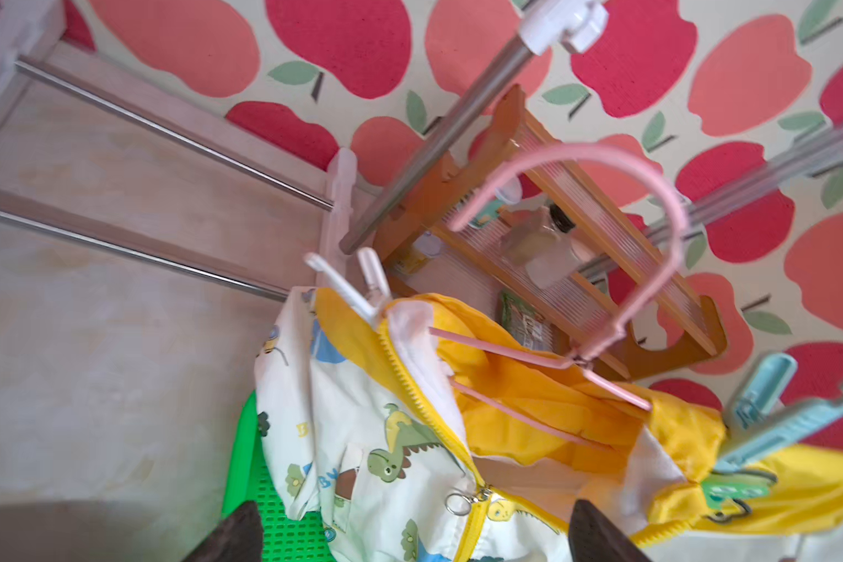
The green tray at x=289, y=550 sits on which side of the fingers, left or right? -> Left.
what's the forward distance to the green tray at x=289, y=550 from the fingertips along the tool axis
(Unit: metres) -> About 0.171 m.
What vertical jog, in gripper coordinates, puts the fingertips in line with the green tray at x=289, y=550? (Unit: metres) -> Down 0.292 m.
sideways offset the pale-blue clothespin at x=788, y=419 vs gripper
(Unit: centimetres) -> Right 14.9 cm.
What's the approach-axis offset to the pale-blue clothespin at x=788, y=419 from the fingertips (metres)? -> About 0.051 m.
